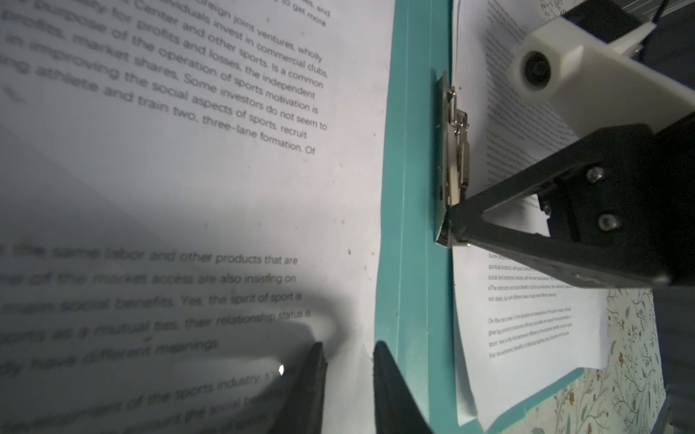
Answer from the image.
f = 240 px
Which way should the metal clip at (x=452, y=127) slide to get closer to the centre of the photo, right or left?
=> Left.
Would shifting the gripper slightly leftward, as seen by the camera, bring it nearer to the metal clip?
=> No.
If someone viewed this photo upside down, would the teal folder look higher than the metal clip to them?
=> Yes.
